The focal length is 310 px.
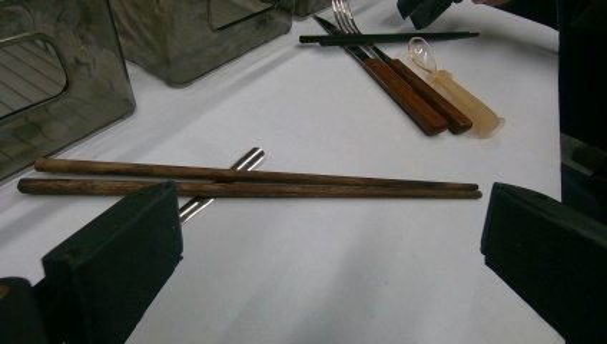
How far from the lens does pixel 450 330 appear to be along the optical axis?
0.463ft

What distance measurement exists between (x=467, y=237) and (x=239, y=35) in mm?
216

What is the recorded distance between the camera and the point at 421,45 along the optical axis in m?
0.332

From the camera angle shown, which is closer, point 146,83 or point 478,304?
point 478,304

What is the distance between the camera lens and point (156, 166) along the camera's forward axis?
16.7cm

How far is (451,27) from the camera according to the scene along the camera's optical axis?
1.294 feet

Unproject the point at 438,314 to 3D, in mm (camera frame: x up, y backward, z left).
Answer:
(-67, -145, -63)

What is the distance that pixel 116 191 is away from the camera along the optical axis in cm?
15.5

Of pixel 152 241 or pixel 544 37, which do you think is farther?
pixel 544 37

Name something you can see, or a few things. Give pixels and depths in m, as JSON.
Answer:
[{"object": "silver utensil handle", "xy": [244, 161], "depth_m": 0.186}]

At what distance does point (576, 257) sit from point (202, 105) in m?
0.207

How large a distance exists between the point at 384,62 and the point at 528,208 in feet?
0.812

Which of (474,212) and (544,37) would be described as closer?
(474,212)

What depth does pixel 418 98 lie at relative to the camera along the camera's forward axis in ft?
0.817

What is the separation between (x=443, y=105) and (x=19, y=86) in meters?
0.295

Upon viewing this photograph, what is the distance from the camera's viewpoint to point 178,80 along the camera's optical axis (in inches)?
8.59

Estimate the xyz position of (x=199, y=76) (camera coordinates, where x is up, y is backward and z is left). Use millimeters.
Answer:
(72, -233, 78)

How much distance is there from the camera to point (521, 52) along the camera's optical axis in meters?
0.384
